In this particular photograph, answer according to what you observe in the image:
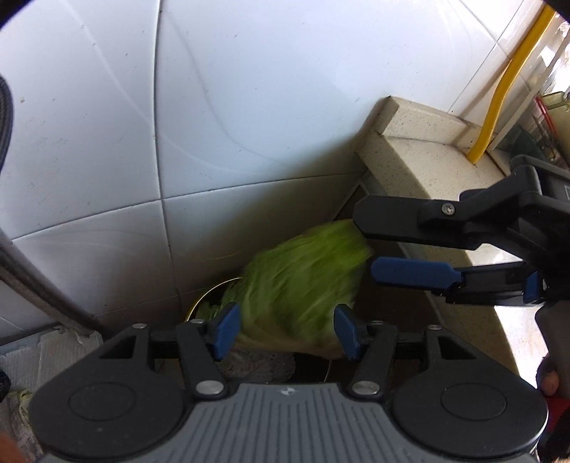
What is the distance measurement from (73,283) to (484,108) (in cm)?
59.9

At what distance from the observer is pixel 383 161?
0.798ft

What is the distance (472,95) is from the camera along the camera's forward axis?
244mm

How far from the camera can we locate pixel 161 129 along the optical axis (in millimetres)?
155

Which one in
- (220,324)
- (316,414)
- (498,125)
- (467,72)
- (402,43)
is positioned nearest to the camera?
(316,414)

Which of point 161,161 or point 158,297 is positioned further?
point 158,297

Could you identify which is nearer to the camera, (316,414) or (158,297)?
(316,414)

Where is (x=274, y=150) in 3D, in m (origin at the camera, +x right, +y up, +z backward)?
(-0.013, 0.085, -0.223)

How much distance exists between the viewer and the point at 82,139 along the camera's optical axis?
0.411 ft

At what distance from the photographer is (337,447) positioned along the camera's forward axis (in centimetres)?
4.1

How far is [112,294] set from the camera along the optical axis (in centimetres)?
29.8

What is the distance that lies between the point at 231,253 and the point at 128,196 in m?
0.17

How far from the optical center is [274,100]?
0.578 ft

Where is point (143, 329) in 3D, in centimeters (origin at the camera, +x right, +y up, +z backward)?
(-5.5, -3.1, -8.8)

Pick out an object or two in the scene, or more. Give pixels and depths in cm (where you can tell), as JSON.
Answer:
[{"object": "pale mesh scrap", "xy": [260, 363]}, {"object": "dark bin", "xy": [206, 297], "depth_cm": 37.5}, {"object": "yellow pipe", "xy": [499, 93]}, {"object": "blurred green cabbage leaf", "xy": [302, 281]}, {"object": "speckled stone counter", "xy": [427, 157], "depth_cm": 24.9}, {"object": "grey pipe", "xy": [35, 292]}]

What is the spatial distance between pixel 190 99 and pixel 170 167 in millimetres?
60

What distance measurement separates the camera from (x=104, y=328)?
1.199 feet

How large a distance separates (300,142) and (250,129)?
0.175 feet
